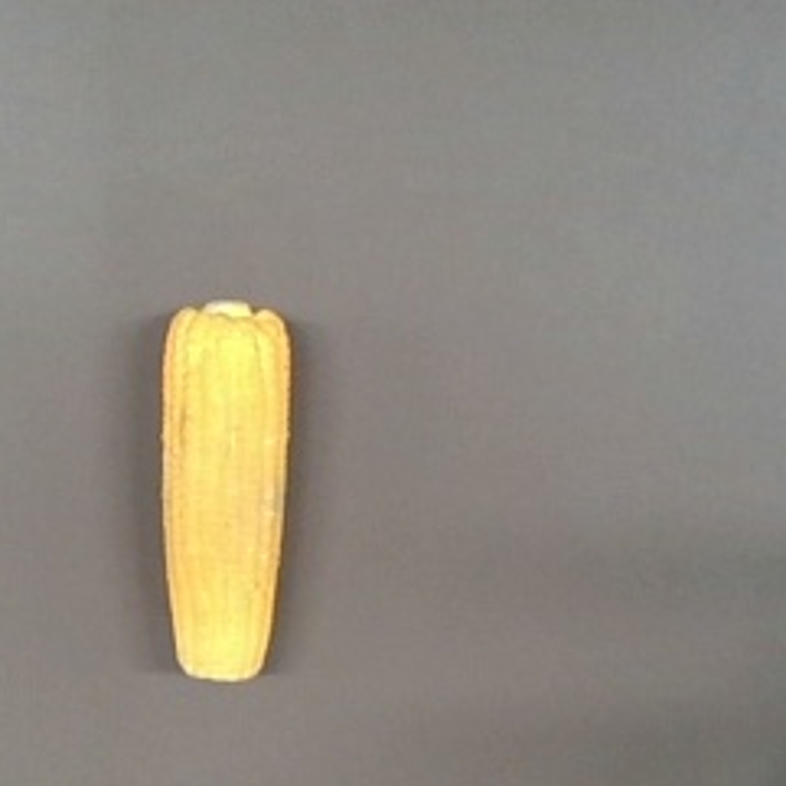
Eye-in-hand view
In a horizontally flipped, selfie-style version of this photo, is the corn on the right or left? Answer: right
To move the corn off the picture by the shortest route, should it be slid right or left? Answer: left
